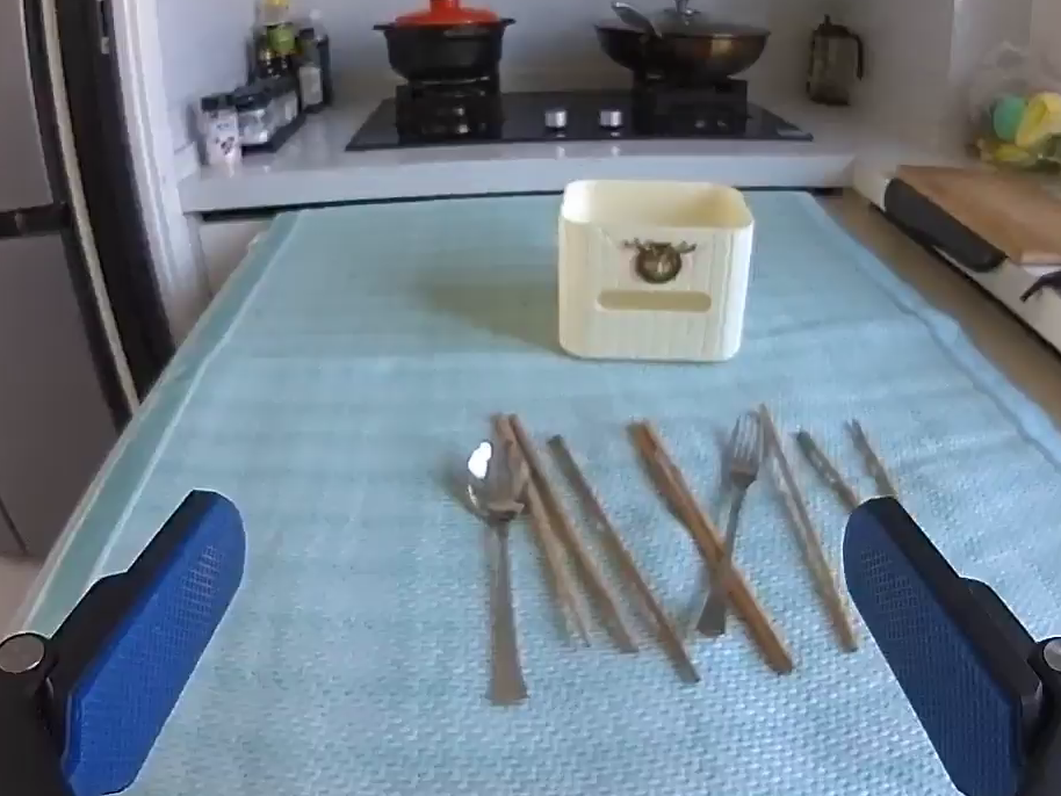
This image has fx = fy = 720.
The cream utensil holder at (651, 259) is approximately 15.6 cm in width.
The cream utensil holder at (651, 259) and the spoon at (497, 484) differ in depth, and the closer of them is the spoon.
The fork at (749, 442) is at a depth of 49.9 cm.
